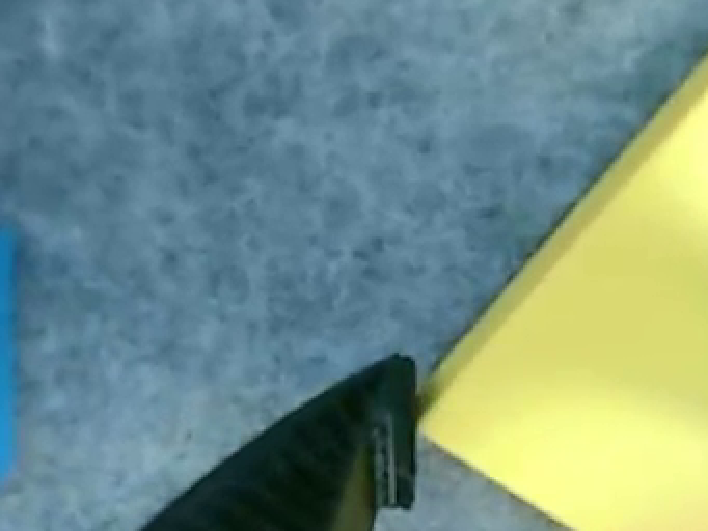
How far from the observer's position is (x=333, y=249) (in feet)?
0.384

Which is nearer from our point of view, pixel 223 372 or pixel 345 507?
pixel 345 507

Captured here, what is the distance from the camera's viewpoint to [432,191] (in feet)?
0.368

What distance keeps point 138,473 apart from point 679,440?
0.073 metres

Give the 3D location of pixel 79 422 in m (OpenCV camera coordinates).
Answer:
(-0.036, 0.021, 0.132)

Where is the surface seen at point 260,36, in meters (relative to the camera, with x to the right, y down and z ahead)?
(-0.011, -0.026, 0.107)

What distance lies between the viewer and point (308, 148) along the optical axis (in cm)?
11.2

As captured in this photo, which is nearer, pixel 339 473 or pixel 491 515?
pixel 339 473

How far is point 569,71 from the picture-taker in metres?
0.104

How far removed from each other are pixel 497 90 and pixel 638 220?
2.2 centimetres

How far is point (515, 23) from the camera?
0.337 feet

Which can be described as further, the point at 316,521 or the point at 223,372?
the point at 223,372

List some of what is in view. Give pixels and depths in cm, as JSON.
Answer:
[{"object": "yellow triangle", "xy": [686, 337], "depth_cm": 10.7}]

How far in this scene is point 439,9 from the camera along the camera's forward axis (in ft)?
0.339

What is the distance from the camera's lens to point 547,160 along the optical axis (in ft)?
0.356

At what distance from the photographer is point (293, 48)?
0.107 metres

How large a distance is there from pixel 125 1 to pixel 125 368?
4.8cm
